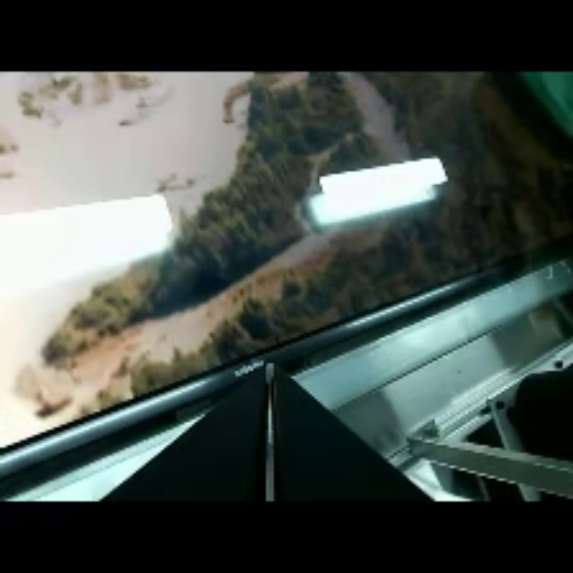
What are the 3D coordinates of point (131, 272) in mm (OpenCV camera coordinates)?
(-97, -17, 439)

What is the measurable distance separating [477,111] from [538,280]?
0.715 feet

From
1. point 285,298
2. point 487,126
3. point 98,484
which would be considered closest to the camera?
point 98,484

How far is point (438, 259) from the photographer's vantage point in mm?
647

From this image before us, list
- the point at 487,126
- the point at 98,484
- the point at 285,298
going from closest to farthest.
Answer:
the point at 98,484
the point at 285,298
the point at 487,126

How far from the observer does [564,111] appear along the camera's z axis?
773mm

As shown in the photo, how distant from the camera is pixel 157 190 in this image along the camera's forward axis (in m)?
0.463

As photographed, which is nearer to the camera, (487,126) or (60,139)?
(60,139)

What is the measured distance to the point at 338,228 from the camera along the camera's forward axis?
1.861ft

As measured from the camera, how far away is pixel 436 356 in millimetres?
592

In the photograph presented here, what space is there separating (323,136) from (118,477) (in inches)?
14.21

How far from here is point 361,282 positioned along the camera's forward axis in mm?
577

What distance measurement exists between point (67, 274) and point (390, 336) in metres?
0.294

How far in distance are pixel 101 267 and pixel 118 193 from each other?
5.8 cm

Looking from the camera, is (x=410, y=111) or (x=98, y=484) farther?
(x=410, y=111)

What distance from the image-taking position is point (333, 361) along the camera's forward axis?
51.5cm

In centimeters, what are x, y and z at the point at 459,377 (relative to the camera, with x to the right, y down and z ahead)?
(19.0, 8.0, 60.7)

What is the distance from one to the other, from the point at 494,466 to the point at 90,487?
10.62 inches

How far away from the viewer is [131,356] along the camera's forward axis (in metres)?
0.425

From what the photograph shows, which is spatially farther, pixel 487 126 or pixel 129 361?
pixel 487 126

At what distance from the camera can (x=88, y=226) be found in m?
0.425

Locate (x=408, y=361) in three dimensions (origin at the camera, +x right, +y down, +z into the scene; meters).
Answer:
(0.130, 0.061, 0.568)

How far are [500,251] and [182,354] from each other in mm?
438
